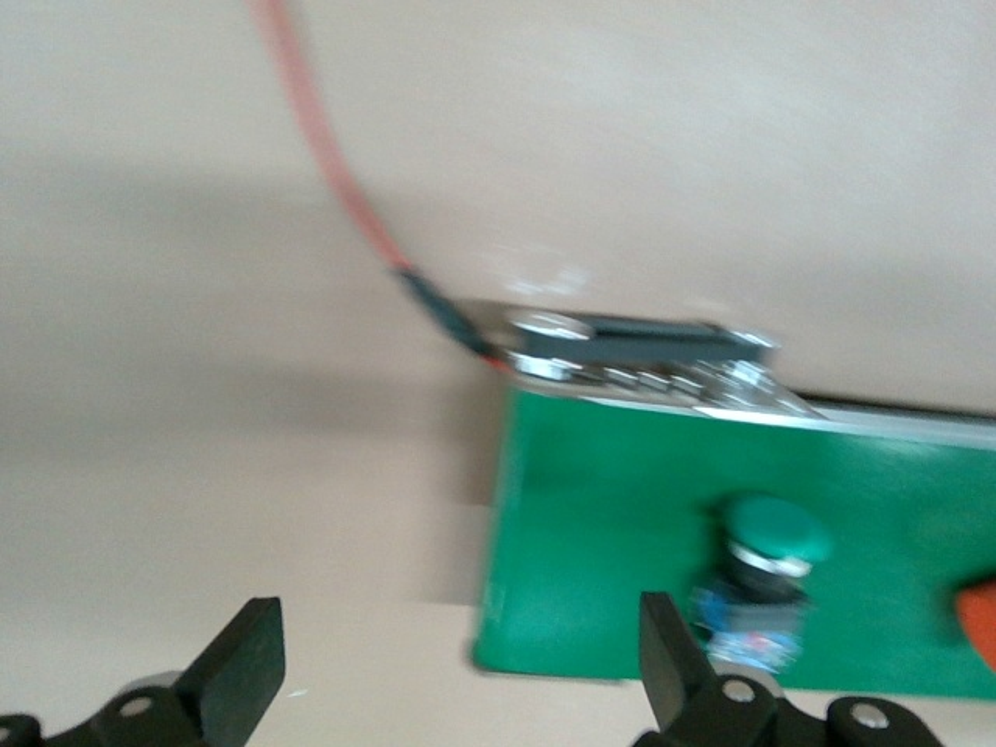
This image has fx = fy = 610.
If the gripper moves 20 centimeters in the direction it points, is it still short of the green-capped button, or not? no
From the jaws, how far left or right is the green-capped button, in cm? right: 12.9 centimeters
